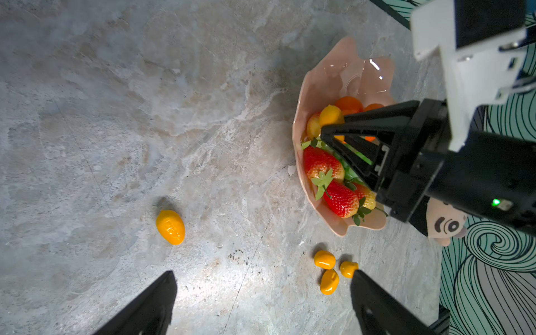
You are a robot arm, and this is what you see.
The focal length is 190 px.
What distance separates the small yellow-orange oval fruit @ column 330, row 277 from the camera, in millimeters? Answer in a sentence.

Its depth is about 312mm.

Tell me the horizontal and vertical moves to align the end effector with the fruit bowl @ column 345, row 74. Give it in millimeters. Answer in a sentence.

Move 122mm right and 82mm up.

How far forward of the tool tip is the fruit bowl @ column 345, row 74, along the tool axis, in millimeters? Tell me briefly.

About 249mm.

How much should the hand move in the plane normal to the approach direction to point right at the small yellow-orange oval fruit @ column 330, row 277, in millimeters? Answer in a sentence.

It's 111mm right and 200mm down in the gripper's frame.

